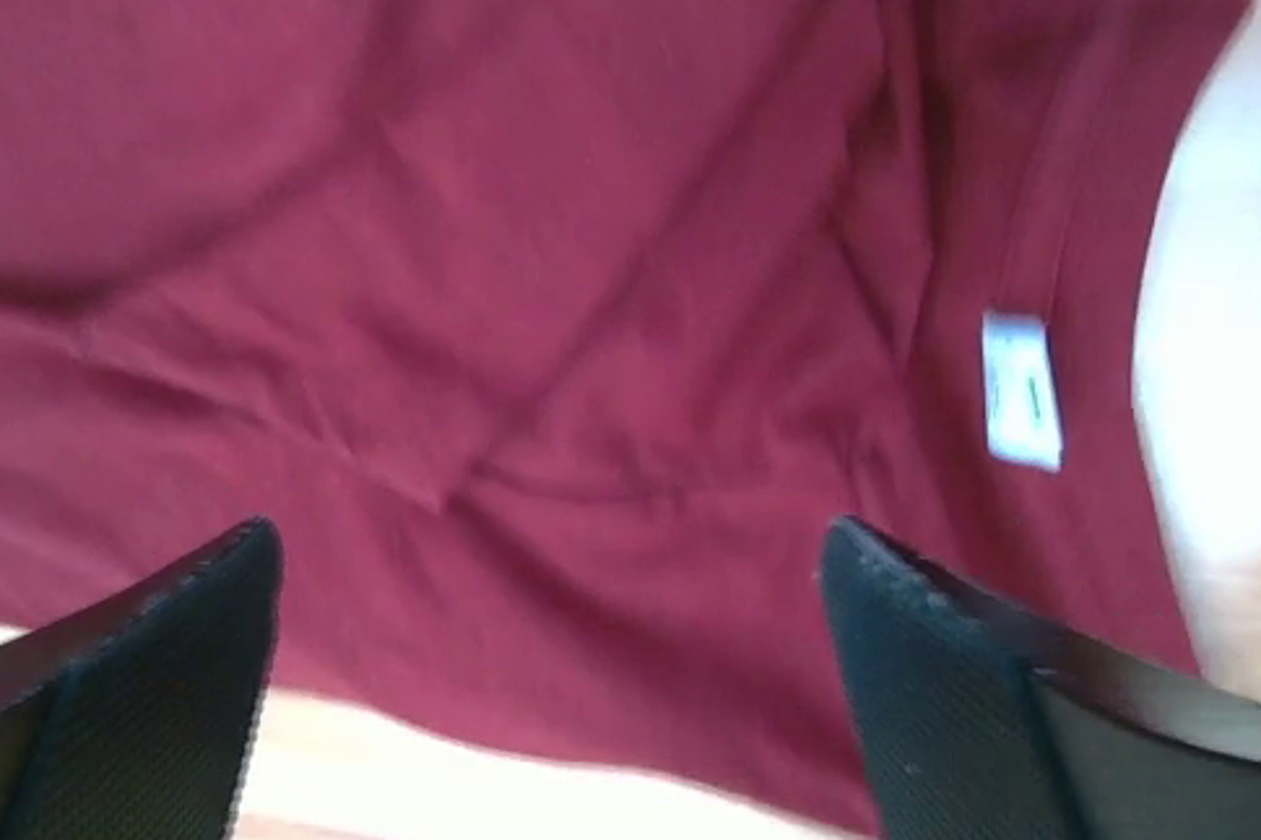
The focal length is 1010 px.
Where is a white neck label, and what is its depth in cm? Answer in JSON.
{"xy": [1025, 427], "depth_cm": 21.1}
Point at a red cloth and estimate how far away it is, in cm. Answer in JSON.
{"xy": [534, 224], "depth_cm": 23.0}
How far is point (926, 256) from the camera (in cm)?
20.4
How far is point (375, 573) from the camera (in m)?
0.28
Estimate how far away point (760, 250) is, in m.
0.21
